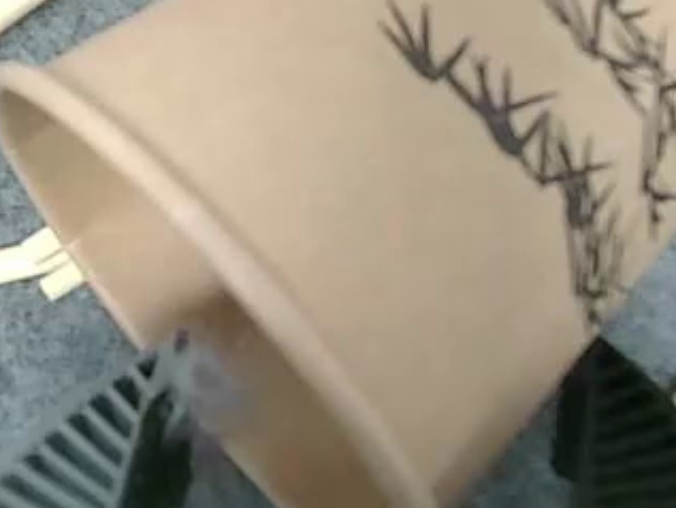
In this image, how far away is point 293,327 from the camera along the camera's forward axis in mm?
80

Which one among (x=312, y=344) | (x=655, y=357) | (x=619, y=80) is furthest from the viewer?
(x=655, y=357)

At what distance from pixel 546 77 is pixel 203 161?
0.124ft

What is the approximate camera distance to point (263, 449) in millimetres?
133

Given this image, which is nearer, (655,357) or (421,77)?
(421,77)

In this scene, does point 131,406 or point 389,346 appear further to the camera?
point 131,406

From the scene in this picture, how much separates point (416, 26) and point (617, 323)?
3.67 inches

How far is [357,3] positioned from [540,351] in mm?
39

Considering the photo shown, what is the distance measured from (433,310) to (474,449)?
0.051 feet

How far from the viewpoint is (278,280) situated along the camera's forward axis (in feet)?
0.261

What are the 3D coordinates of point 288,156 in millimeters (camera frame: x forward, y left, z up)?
(84, 4, 9)

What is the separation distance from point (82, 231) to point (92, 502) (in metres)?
0.048

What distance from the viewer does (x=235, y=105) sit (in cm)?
8.5

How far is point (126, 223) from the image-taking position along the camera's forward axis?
136mm

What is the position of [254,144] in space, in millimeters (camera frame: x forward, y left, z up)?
(83, 7, 10)

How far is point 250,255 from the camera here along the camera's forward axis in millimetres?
79

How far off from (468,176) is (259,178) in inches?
0.82

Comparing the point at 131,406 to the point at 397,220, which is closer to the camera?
the point at 397,220

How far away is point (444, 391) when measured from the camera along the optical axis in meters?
0.089

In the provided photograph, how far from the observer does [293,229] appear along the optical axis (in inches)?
3.22

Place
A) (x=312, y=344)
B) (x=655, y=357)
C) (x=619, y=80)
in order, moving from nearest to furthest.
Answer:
(x=312, y=344) < (x=619, y=80) < (x=655, y=357)

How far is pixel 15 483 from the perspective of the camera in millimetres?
96

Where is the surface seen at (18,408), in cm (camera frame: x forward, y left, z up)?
(15.2, 5.1, -2.5)
